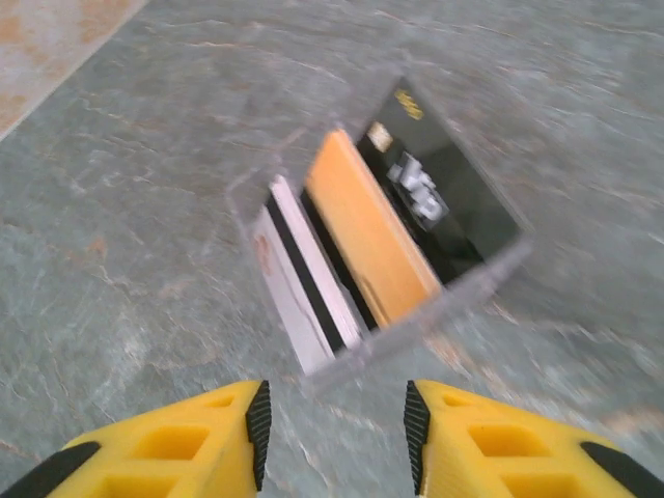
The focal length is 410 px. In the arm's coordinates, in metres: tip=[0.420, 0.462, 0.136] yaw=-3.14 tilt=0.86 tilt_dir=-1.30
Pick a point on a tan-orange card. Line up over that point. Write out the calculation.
Tan-orange card: pixel (395, 279)
Spot straight below the gripper: (404, 399)
Error right in the picture ≈ 0.007 m, ignoring height (the point only appears left of the landing spot because of the viewpoint)
Error up in the picture ≈ 0.044 m
Picture right, in the arm's axes = (cos(yaw), sin(yaw)) = (cos(-3.14), sin(-3.14)) = (-1.000, -0.002)
Picture up, in the arm's axes = (-sin(yaw), cos(yaw)) = (0.002, -1.000)
Move = error right × picture right + error up × picture up = 0.007 × (-1.000, -0.002) + 0.044 × (0.002, -1.000) = (-0.007, -0.044) m
Target = tip + move = (0.420, 0.462) + (-0.007, -0.044) = (0.413, 0.418) m
Length of the move = √((-0.007)² + (-0.044)²) = 0.045 m
Lined up already (within 0.02 m)? 0.045 ≥ 0.02, so no
